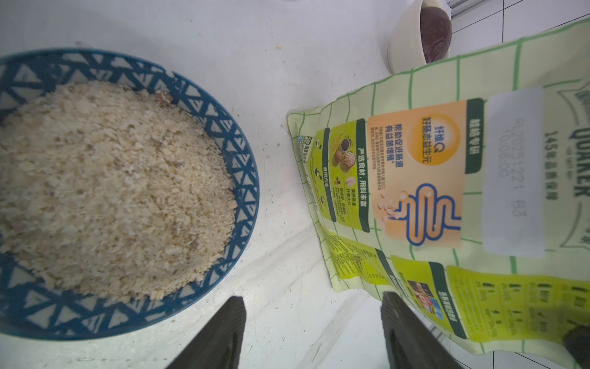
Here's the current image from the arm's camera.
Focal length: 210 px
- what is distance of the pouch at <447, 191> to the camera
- 106mm
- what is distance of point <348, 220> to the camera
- 154mm
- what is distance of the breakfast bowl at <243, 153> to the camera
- 129mm
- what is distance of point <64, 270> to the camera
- 87mm
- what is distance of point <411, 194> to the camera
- 117mm
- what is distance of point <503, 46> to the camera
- 87mm
